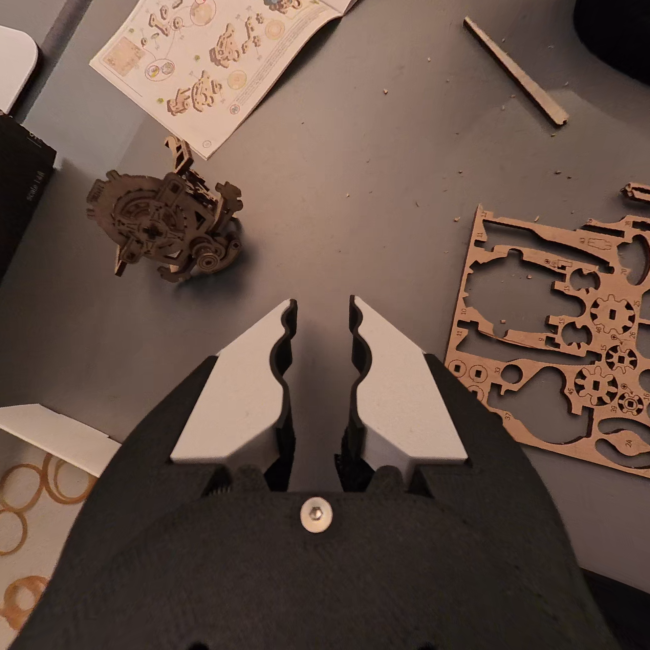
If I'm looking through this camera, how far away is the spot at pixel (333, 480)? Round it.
16 centimeters.
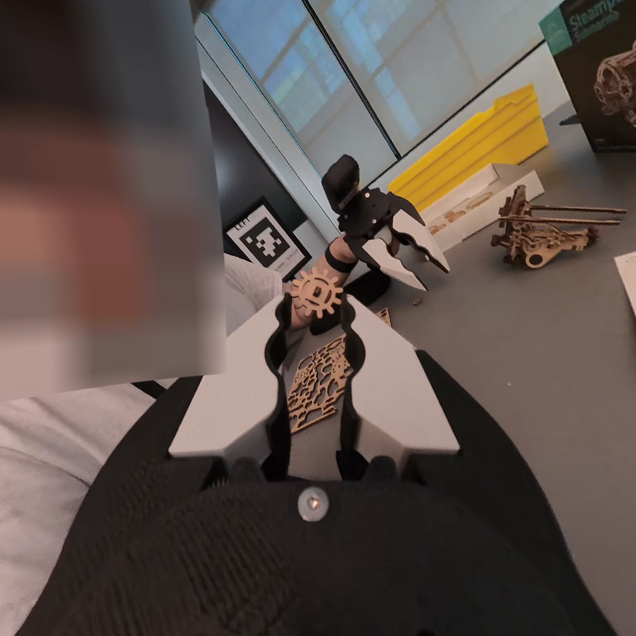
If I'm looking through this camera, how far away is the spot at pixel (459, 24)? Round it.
208 centimeters.
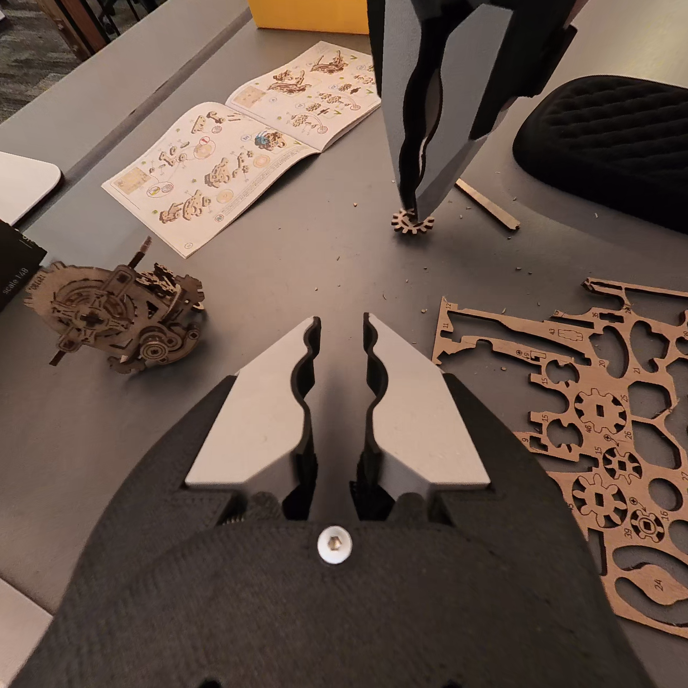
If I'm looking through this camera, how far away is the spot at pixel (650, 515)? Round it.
13 centimeters.
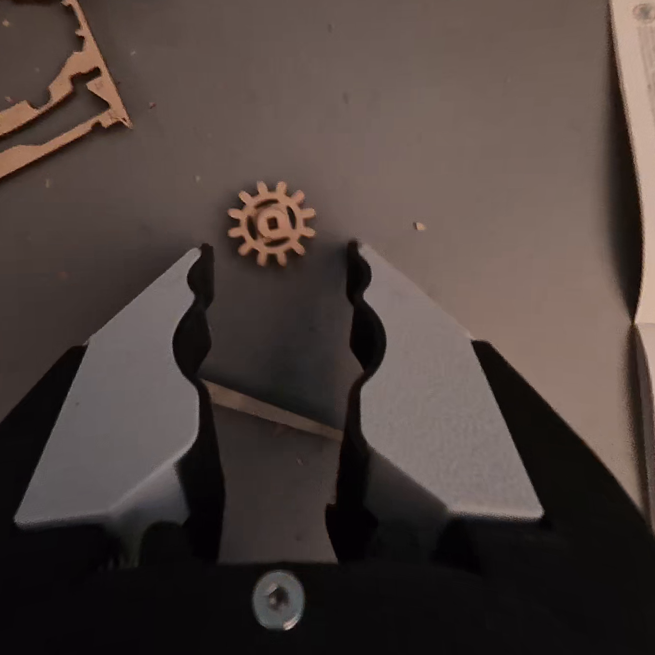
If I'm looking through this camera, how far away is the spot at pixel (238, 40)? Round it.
16 centimeters.
